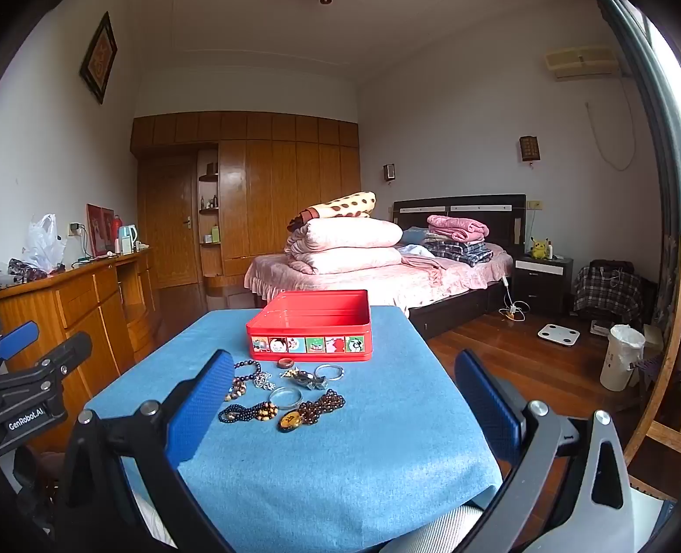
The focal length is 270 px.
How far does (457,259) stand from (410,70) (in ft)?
9.77

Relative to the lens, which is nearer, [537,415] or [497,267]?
[537,415]

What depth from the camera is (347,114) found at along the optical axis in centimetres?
396.3

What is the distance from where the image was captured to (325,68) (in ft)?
10.83

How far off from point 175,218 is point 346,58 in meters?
3.52

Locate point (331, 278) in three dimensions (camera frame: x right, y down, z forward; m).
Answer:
(-0.045, 0.009, 1.403)

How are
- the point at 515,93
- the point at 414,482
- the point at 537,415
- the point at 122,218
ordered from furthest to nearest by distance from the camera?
the point at 122,218, the point at 515,93, the point at 414,482, the point at 537,415

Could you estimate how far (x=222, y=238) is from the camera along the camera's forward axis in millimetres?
3373

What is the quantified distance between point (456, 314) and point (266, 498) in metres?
1.76

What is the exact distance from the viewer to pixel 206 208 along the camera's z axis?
10.891 feet

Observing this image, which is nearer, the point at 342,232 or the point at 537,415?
the point at 537,415

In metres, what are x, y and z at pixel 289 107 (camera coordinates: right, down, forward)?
(-0.791, -2.579, 3.473)

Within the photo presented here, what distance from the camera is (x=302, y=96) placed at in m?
3.52

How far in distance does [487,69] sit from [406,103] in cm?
135.1

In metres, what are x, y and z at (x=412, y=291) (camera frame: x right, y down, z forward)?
(0.405, 0.086, 1.477)

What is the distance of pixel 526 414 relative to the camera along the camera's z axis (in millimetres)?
63

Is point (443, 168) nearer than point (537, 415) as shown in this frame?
No

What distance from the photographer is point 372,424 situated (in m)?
0.29

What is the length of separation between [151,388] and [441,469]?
436mm

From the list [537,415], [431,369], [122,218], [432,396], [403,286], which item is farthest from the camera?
[122,218]

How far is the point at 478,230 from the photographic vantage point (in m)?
1.78

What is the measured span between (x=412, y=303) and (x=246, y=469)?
1.36 metres

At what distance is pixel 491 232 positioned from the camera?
2.35 metres
